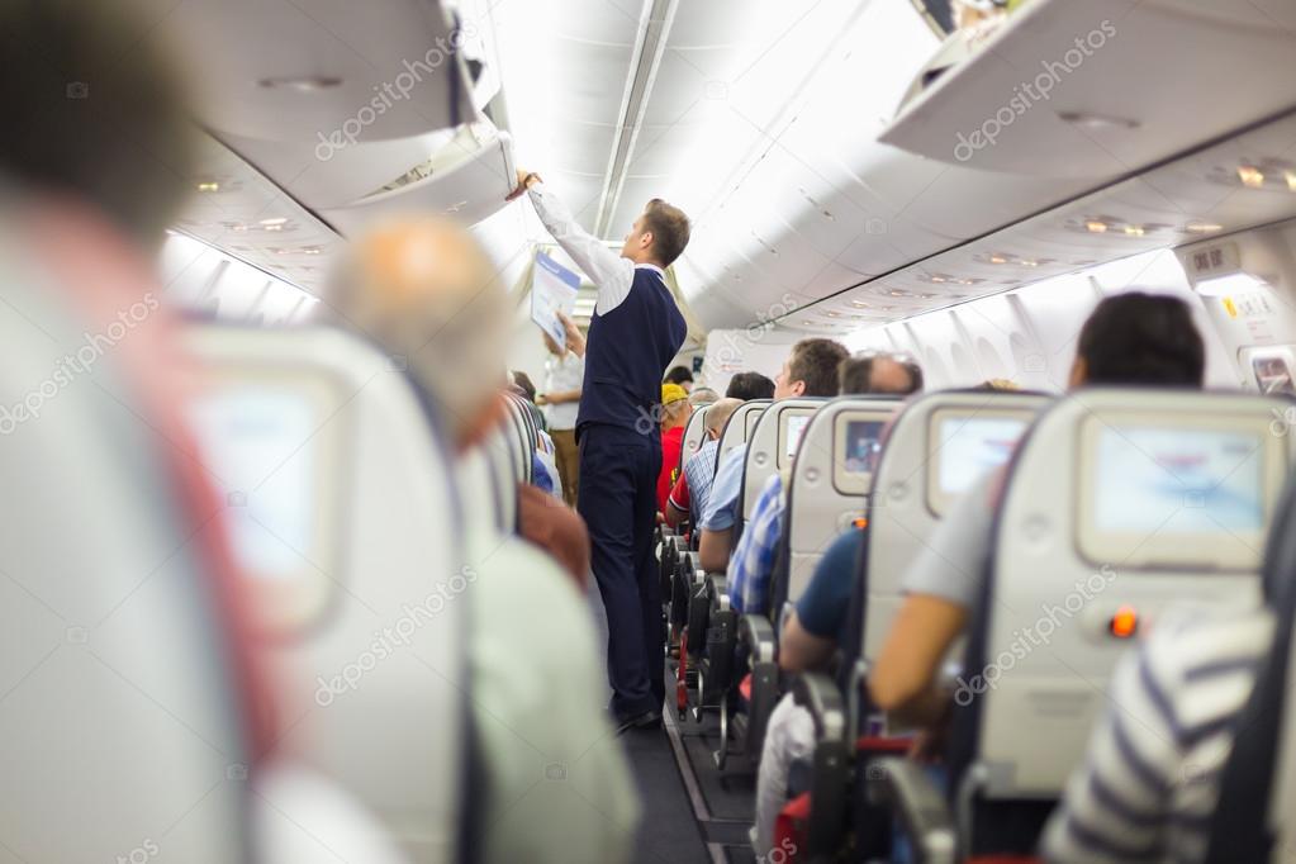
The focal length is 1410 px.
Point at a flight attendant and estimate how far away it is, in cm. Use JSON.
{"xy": [622, 430], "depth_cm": 439.6}
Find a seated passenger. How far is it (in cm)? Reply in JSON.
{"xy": [965, 528], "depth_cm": 246.2}
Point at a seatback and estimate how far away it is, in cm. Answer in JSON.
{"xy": [1104, 564], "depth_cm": 234.6}
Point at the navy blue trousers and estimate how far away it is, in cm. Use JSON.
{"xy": [626, 559], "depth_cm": 456.6}
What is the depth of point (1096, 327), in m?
2.434
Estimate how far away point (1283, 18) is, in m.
4.109
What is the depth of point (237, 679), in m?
1.812
